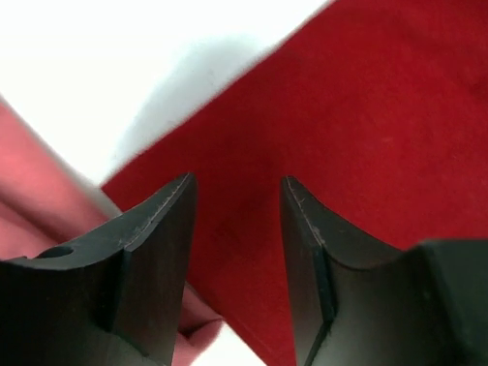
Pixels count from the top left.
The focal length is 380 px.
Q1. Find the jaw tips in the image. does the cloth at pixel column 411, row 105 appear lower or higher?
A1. higher

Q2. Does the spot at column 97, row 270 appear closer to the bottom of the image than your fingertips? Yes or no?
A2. yes

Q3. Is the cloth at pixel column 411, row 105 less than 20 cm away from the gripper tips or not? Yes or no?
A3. yes

